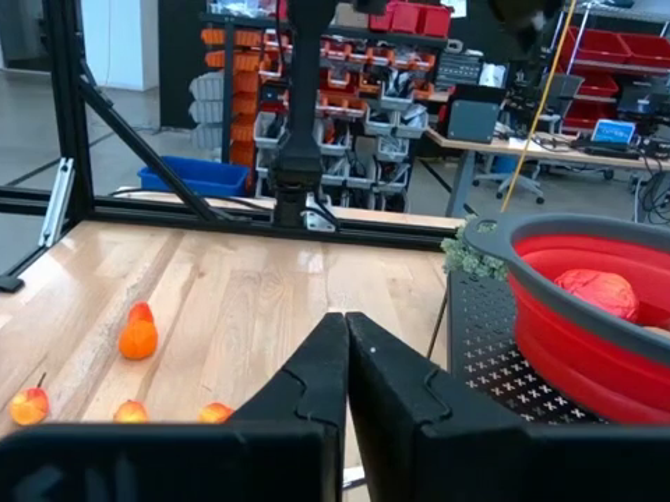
1. If I drew a straight line from point (36, 314) to point (620, 38), how long would it be?
(A) 136.1 centimeters (B) 610.5 centimeters (C) 288.3 centimeters (D) 64.3 centimeters
(B) 610.5 centimeters
2. If I drew a straight line from point (286, 222) to point (71, 335), how long would it be?
(A) 65.1 centimeters (B) 168.8 centimeters (C) 40.4 centimeters (D) 104.8 centimeters
(C) 40.4 centimeters
3. If I drew a straight line from point (496, 240) to point (328, 184), how long would it be?
(A) 83.8 centimeters (B) 216.6 centimeters (C) 134.7 centimeters (D) 52.1 centimeters
(B) 216.6 centimeters
4. Estimate the distance from the camera to point (496, 240).
(A) 69.4 centimeters (B) 30.7 centimeters (C) 46.1 centimeters (D) 20.4 centimeters
(B) 30.7 centimeters
5. Which is at a greater distance from the camera, point (71, 335) or point (655, 96)?
(A) point (71, 335) (B) point (655, 96)
(B) point (655, 96)
6. What's the camera's distance to point (328, 184)?
(A) 118.3 centimeters (B) 1036.1 centimeters (C) 243.9 centimeters (D) 502.7 centimeters
(C) 243.9 centimeters
7. i need the depth for point (620, 38)
(A) 290.5 centimeters (B) 499.3 centimeters
(B) 499.3 centimeters
8. If I'm looking through this camera, how far away is point (36, 314)?
(A) 50.2 centimeters (B) 35.4 centimeters (C) 24.9 centimeters (D) 17.5 centimeters
(A) 50.2 centimeters
